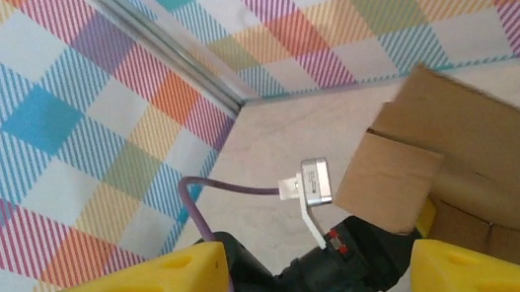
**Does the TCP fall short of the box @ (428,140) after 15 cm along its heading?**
no

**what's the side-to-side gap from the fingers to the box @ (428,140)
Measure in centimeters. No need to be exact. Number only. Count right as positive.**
5

